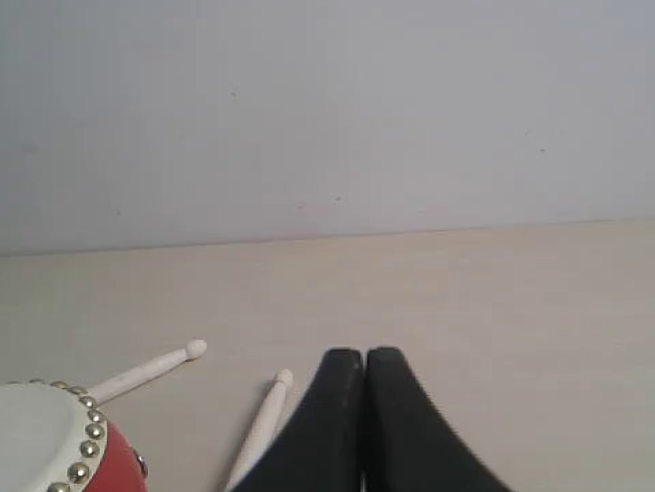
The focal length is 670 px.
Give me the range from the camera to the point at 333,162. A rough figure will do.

It's 66 cm away.

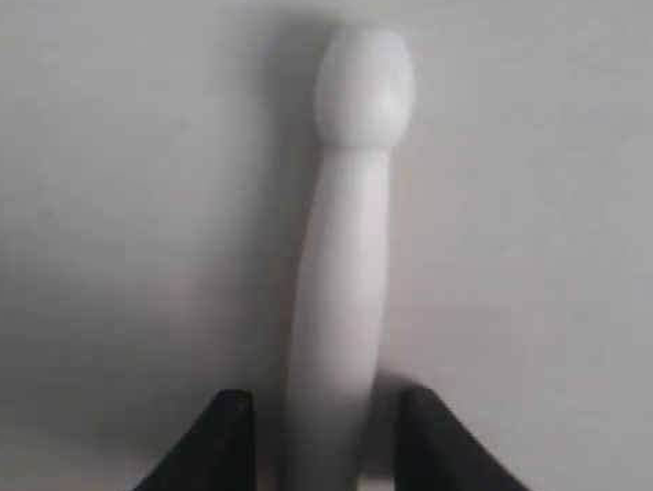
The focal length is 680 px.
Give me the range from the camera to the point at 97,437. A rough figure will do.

It's 13 cm away.

